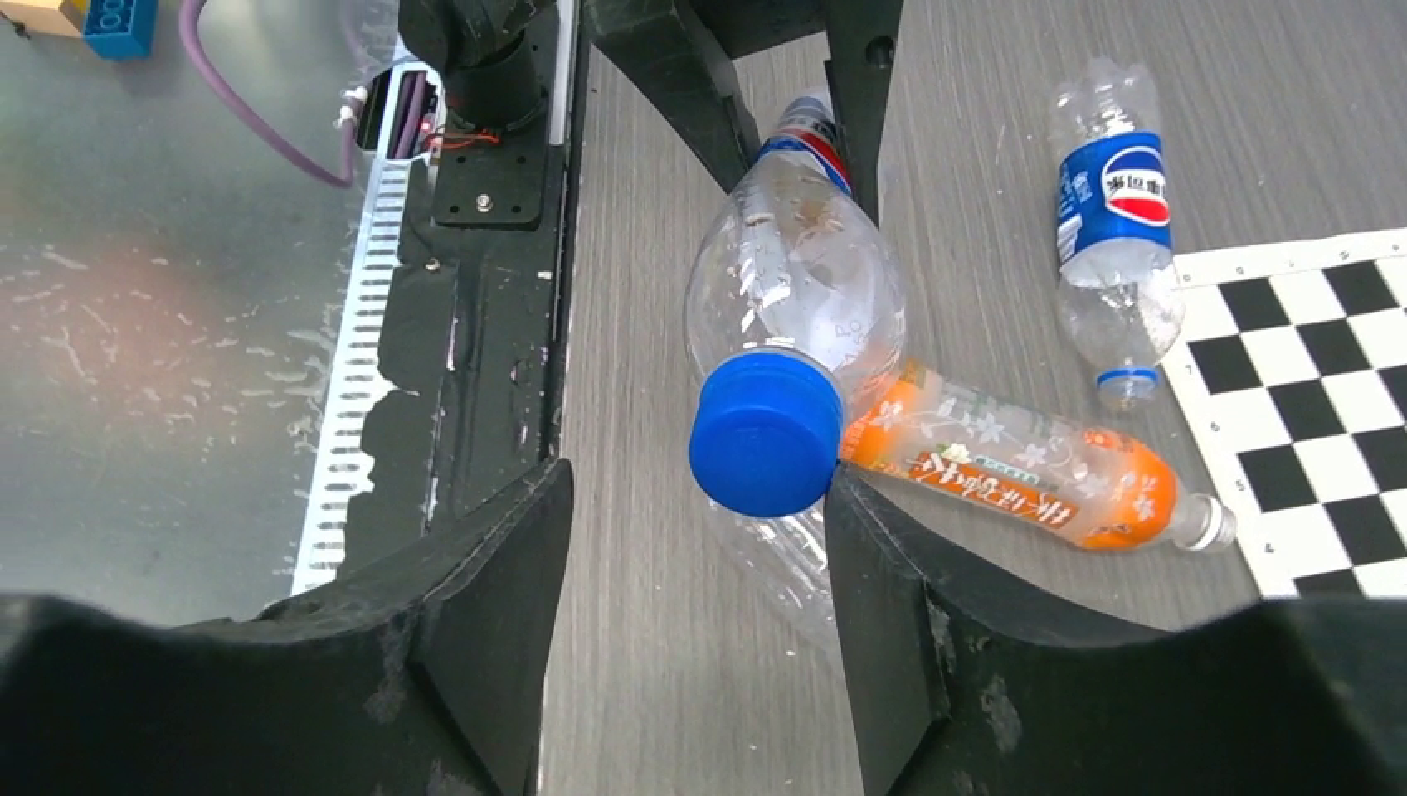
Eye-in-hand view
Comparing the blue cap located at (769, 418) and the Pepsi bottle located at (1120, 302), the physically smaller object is the blue cap.
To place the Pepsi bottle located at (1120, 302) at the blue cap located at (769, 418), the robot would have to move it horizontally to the left in the image.
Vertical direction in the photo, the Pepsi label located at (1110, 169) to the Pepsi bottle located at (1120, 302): down.
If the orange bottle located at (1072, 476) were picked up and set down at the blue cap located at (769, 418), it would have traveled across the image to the left.
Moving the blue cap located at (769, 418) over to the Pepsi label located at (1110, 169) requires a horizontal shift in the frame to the right.
